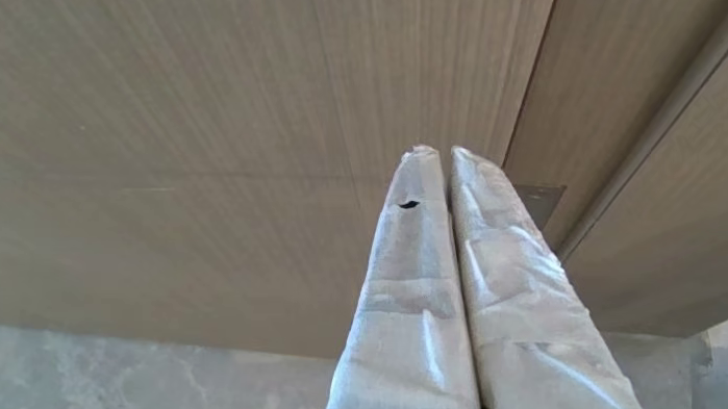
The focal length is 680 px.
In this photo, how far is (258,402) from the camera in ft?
2.268

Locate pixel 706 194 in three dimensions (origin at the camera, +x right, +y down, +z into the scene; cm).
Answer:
(18.1, -0.6, 35.2)

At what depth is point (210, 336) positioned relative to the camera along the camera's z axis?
67.0 cm

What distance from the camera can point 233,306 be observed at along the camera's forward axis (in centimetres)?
57.0

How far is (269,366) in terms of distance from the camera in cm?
70.4

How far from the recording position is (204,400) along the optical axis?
0.695 m

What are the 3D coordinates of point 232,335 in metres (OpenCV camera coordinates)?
(-0.127, 0.127, 0.662)

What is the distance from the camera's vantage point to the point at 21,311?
65.7 cm

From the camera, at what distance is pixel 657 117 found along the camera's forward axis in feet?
0.971

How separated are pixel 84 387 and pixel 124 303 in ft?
0.561

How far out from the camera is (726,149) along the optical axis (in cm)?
30.7

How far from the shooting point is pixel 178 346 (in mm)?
717

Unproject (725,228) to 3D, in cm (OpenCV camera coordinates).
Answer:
(21.4, 1.4, 39.4)
